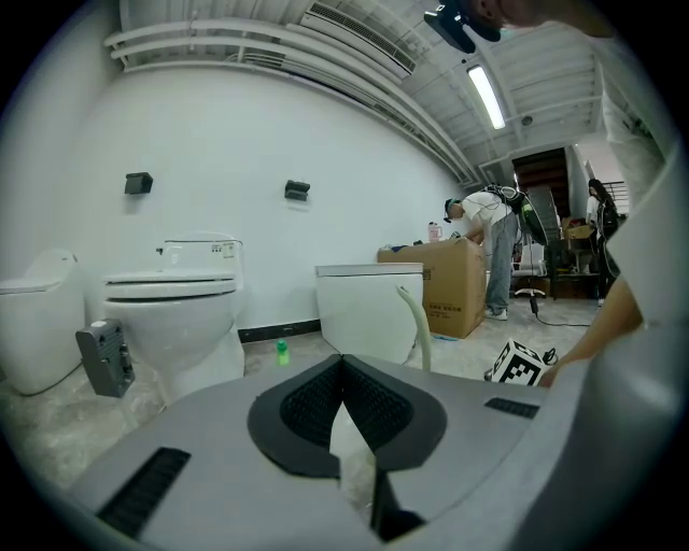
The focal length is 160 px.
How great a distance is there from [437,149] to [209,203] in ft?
10.979

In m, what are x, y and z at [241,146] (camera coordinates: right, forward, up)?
(-0.737, 0.881, 0.965)

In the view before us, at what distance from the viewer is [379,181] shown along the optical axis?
62.01 inches

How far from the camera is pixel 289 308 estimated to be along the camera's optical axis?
110.8 cm

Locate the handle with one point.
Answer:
[419, 325]

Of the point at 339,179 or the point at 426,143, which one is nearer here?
the point at 339,179

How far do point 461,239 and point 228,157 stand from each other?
1669mm

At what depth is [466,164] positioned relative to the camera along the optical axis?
2.295 metres

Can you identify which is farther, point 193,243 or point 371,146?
point 371,146

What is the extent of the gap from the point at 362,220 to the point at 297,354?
47.99 inches

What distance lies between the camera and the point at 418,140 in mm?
1909

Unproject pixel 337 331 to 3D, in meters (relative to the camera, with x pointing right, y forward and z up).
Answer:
(-0.027, 0.880, -0.301)

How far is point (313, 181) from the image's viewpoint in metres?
1.192

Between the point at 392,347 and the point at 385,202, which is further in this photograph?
the point at 385,202

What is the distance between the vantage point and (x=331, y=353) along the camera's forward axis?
33.47 inches

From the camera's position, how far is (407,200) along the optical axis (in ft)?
5.990

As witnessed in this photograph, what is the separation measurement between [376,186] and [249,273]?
1.455 metres

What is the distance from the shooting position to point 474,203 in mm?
1172
